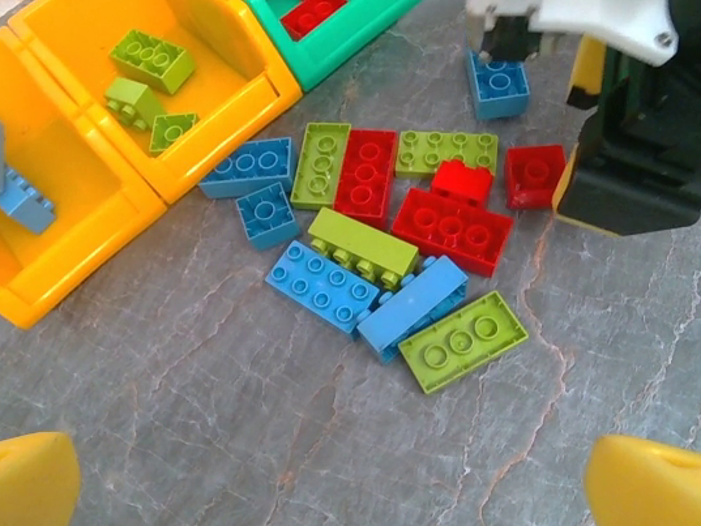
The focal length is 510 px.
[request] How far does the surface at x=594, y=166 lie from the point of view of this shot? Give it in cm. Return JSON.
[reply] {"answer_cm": 22.2}
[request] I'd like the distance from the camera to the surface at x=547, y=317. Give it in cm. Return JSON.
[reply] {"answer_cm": 29.6}
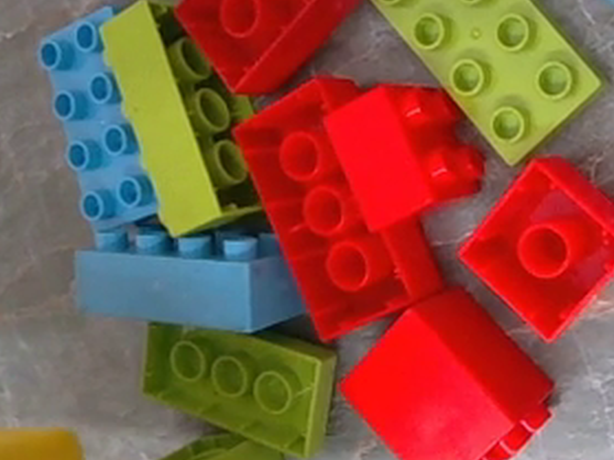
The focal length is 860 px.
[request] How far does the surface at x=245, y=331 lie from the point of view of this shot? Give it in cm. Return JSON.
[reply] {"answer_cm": 23.8}
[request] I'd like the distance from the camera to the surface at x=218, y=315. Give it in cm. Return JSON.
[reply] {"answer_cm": 24.2}
